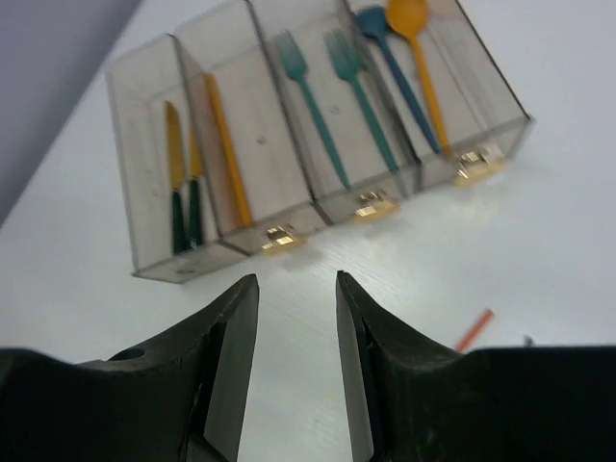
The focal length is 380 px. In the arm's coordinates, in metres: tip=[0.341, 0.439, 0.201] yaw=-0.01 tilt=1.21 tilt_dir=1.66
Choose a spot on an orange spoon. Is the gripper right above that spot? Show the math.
Orange spoon: pixel (407, 14)
Where the gripper would land: (361, 322)
Offset right in the picture ≈ 0.064 m
Offset up in the picture ≈ 0.278 m
Picture right, in the arm's axes = (cos(yaw), sin(yaw)) = (cos(-0.01), sin(-0.01)) = (1.000, -0.010)
Picture up, in the arm's axes = (-sin(yaw), cos(yaw)) = (0.010, 1.000)
Move = offset right × picture right + offset up × picture up = 0.064 × (1.000, -0.010) + 0.278 × (0.010, 1.000) = (0.067, 0.277) m
Target = tip + move = (0.341, 0.439) + (0.067, 0.277) = (0.408, 0.716) m
Length of the move = √(0.067² + 0.277²) = 0.285 m
Lined up (within 0.02 m)? 0.285 ≥ 0.02, so no
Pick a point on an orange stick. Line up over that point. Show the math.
Orange stick: pixel (465, 342)
Where the gripper would land: (361, 322)
Offset right in the picture ≈ 0.077 m
Offset up in the picture ≈ -0.017 m
Picture right, in the arm's axes = (cos(yaw), sin(yaw)) = (cos(-0.01), sin(-0.01)) = (1.000, -0.010)
Picture up, in the arm's axes = (-sin(yaw), cos(yaw)) = (0.010, 1.000)
Move = offset right × picture right + offset up × picture up = 0.077 × (1.000, -0.010) + (-0.017) × (0.010, 1.000) = (0.077, -0.018) m
Target = tip + move = (0.341, 0.439) + (0.077, -0.018) = (0.418, 0.421) m
Length of the move = √(0.077² + (-0.018)²) = 0.079 m
Already lined up (within 0.02 m)? 0.079 ≥ 0.02, so no
